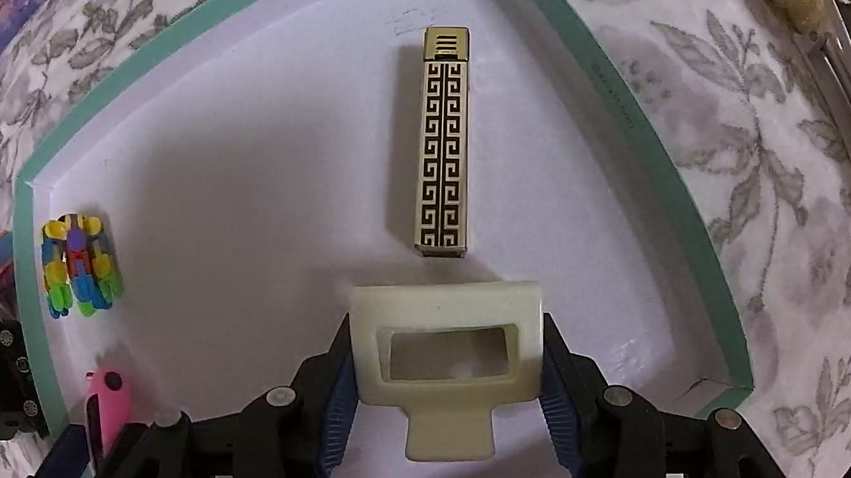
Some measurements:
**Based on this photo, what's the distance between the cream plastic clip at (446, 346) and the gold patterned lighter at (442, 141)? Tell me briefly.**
Around 0.06 metres, point to point.

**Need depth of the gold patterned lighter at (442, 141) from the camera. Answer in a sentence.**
That's 0.12 metres.

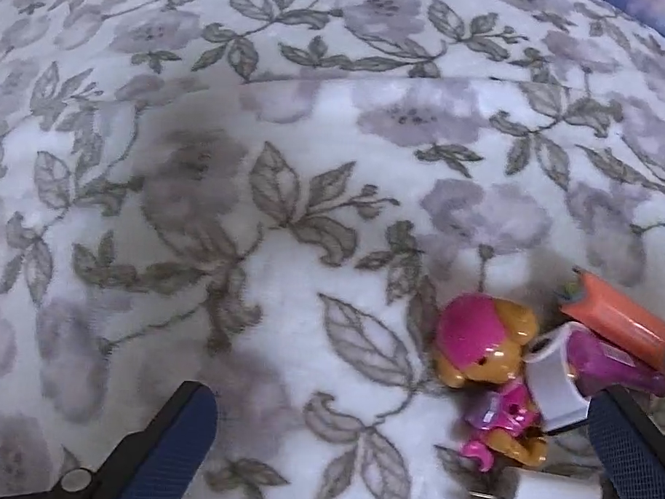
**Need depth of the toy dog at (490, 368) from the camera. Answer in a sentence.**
That's 0.17 metres.

